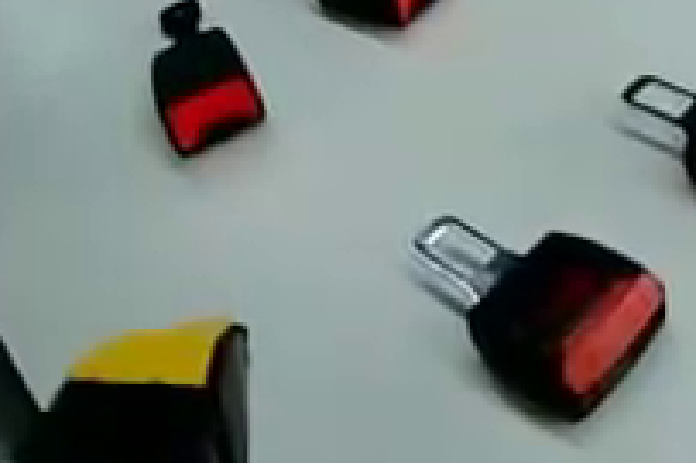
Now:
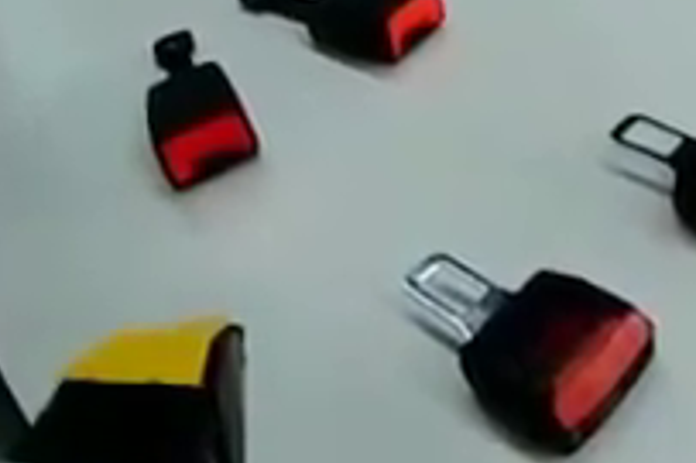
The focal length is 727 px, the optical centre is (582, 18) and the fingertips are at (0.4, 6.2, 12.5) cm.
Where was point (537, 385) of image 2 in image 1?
[546, 348]
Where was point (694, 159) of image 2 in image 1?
out of view
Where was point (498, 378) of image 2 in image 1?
[507, 342]
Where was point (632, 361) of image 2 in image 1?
[643, 326]
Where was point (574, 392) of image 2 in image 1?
[583, 356]
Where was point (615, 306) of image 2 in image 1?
[626, 268]
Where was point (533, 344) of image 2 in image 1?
[542, 307]
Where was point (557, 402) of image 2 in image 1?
[566, 367]
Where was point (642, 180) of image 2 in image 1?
[653, 141]
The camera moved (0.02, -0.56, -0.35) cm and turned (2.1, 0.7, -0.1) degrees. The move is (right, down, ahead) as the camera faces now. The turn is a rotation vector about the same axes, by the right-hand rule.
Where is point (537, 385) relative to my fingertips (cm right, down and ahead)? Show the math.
Same point in image 1: (546, 348)
Lens distortion: too large to triangulate
Depth by eye ≈ 19.4 cm
Right of the camera ≈ -1.3 cm
Down from the camera ≈ 10.8 cm
Offset = (right, down, depth) - fingertips = (-1.3, 10.8, 19.4) - (0.4, 6.2, 12.5) = (-1.7, 4.6, 6.9) cm
Between the fingers? no
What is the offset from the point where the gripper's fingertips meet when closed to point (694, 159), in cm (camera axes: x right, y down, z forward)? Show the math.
Same point in image 1: out of view, so can't triangulate
Depth by eye ≈ 27.9 cm
Right of the camera = (x - centre x) * depth / focal length = (694 - 582) * 27.9 / 727 = 4.3 cm
Down from the camera = (y - centre y) * depth / focal length = (159 - 18) * 27.9 / 727 = 5.4 cm
Offset = (right, down, depth) - fingertips = (4.3, 5.4, 27.9) - (0.4, 6.2, 12.5) = (3.9, -0.8, 15.4) cm
Between the fingers? no
